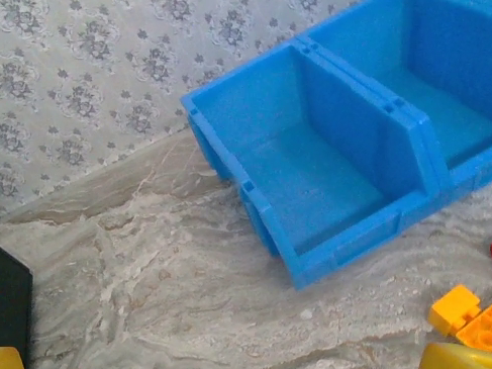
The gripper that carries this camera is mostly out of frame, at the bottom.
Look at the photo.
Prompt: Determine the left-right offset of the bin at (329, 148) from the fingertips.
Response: Close to 5.4 inches to the right.

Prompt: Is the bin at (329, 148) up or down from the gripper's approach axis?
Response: It's down.

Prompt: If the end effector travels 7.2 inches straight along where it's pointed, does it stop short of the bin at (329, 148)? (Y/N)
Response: Y

